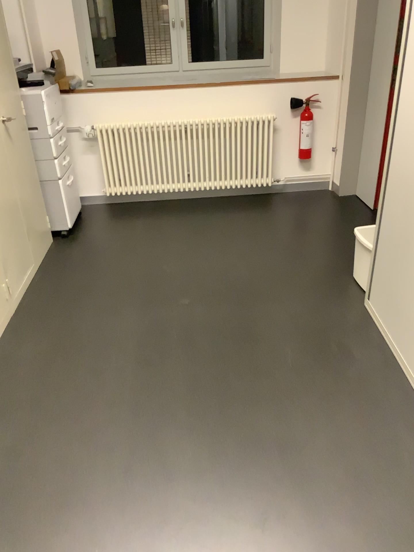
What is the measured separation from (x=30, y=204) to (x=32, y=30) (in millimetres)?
1658

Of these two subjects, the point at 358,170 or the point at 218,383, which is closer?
the point at 218,383

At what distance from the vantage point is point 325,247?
10.4ft

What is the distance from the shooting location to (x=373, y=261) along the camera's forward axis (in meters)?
2.34

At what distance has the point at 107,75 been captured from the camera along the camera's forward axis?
4.34 metres

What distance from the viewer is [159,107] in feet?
12.7

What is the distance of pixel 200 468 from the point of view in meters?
1.64

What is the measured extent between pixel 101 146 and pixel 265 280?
1.97 meters

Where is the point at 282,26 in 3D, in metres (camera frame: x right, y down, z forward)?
(0.68, -2.16, 4.07)

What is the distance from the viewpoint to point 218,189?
4156 mm

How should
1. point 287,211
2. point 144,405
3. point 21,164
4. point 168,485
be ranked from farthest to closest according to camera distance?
point 287,211
point 21,164
point 144,405
point 168,485

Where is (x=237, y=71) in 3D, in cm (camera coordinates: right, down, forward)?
(30, -190, 439)

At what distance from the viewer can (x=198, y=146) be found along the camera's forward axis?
12.9ft

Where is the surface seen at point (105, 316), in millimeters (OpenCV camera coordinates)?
(-550, 257, 2514)

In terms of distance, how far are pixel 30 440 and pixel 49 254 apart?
1.68 metres

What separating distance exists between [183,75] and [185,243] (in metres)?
1.95

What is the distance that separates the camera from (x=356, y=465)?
163cm

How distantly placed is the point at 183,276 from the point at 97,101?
187 cm

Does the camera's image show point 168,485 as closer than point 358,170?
Yes

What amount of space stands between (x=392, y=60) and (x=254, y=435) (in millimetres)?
1696

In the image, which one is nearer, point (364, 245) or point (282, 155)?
point (364, 245)

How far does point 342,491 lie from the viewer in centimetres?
154

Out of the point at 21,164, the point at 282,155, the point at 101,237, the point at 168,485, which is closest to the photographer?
the point at 168,485
